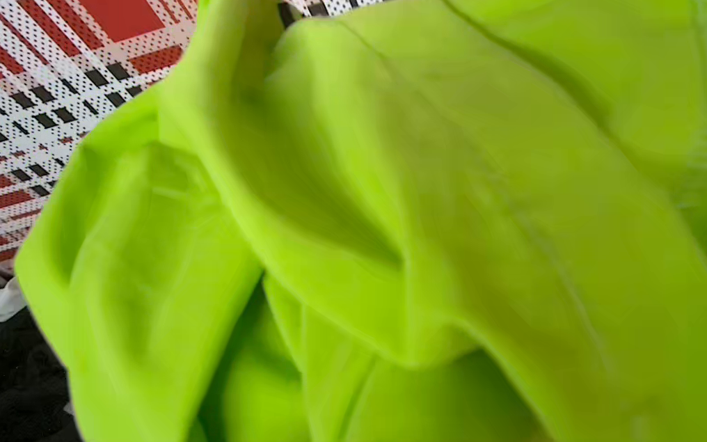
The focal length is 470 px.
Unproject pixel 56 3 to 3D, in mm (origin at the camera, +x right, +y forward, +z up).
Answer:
(-310, 510, 218)

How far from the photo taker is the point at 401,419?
0.077 meters

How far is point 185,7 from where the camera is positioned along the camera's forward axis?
1.642 feet

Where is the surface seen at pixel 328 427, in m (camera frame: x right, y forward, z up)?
(-0.003, 0.083, -0.031)

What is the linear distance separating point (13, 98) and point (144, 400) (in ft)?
2.178

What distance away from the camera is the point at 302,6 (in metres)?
0.487

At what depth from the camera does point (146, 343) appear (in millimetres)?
108

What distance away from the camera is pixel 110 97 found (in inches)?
23.98

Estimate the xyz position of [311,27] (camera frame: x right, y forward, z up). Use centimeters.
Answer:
(-0.9, 9.7, 3.9)

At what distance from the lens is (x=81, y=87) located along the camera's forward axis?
0.598 meters

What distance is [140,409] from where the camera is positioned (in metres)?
0.106

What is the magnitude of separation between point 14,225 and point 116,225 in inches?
34.22

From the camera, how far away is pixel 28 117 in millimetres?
643

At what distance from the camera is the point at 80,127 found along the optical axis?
25.68 inches

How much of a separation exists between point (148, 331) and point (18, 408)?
19.77 inches

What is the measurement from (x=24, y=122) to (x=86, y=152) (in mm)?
646
